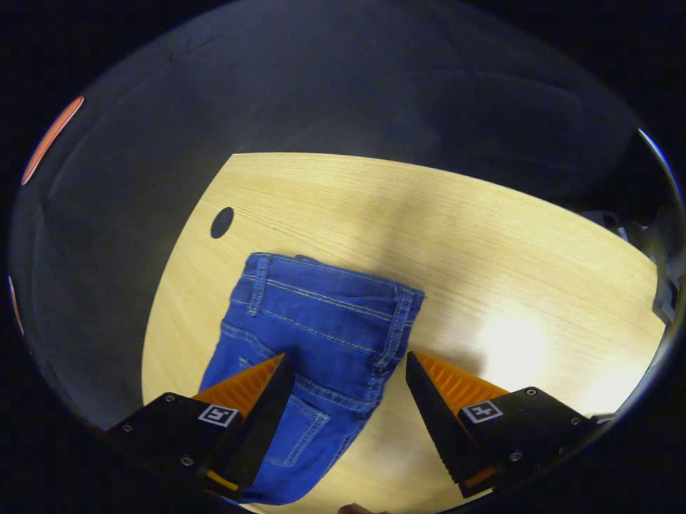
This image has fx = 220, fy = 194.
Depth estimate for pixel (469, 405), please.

The depth is 5.8 cm.

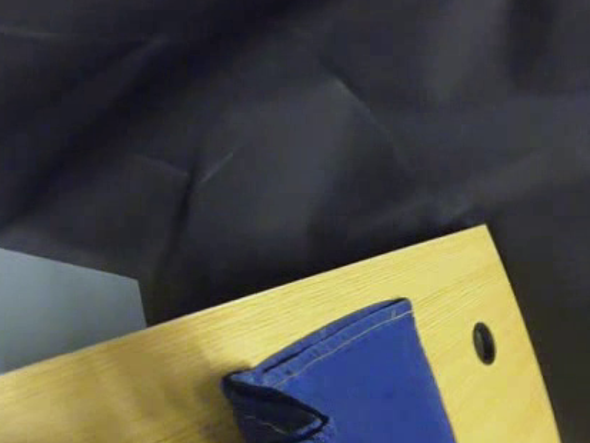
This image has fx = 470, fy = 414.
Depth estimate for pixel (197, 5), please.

The depth is 43.1 cm.

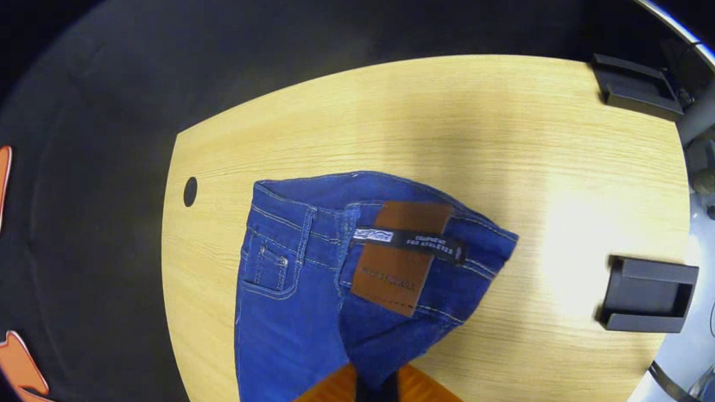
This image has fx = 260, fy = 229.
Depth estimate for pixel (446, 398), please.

The depth is 7.4 cm.

